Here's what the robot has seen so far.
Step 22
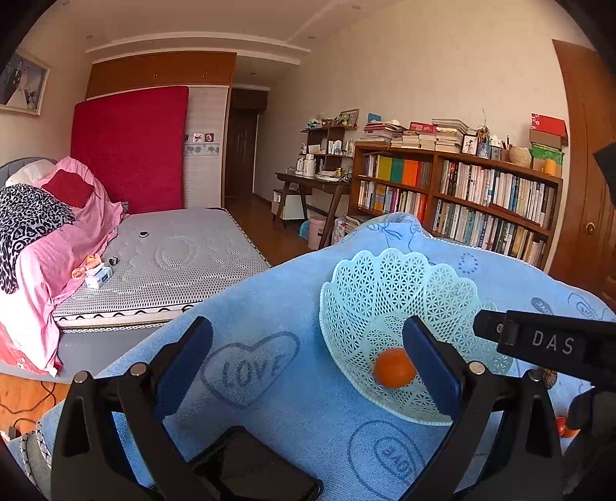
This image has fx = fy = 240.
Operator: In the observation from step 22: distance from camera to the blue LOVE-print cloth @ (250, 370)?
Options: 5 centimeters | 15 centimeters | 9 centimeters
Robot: 15 centimeters
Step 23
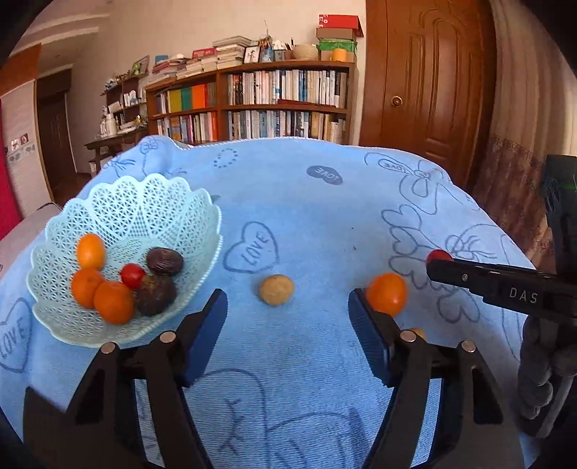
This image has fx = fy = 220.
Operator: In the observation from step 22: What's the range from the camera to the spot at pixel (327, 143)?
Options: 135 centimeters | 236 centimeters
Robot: 236 centimeters
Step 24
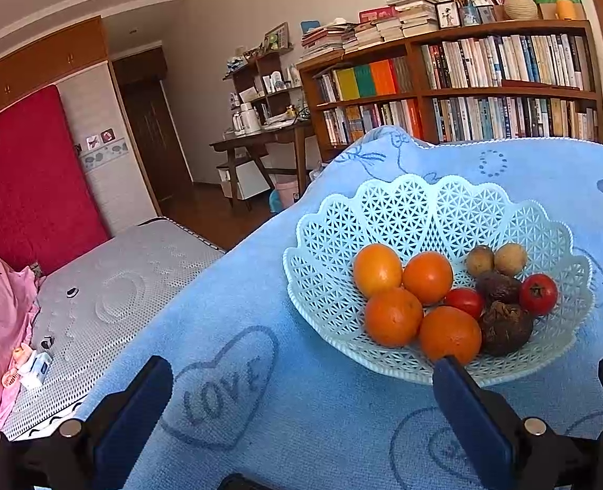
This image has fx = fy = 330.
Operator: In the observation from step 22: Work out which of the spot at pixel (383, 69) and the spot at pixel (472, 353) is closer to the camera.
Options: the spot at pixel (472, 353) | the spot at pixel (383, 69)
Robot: the spot at pixel (472, 353)
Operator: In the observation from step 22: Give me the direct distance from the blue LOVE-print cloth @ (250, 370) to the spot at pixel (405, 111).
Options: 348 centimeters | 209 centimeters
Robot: 209 centimeters
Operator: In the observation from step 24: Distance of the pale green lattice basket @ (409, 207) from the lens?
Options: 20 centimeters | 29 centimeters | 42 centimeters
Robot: 29 centimeters
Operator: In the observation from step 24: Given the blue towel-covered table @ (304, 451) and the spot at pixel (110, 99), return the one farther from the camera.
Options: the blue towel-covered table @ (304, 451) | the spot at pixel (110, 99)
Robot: the spot at pixel (110, 99)
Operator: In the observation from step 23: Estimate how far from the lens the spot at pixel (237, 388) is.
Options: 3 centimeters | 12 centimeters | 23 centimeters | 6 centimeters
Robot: 12 centimeters
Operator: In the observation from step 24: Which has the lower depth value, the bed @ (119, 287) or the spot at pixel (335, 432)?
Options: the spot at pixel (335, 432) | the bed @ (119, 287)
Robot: the spot at pixel (335, 432)
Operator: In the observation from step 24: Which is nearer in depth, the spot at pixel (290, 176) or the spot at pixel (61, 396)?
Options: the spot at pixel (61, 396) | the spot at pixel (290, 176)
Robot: the spot at pixel (61, 396)
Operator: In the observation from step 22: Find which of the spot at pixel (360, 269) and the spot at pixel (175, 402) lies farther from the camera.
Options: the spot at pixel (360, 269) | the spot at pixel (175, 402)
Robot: the spot at pixel (360, 269)
